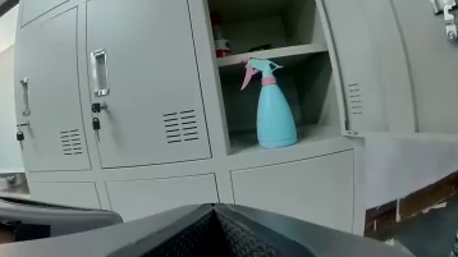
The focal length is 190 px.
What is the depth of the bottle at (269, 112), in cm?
39.0
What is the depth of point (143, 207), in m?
0.38
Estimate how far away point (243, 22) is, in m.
0.75
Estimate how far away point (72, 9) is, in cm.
40.4
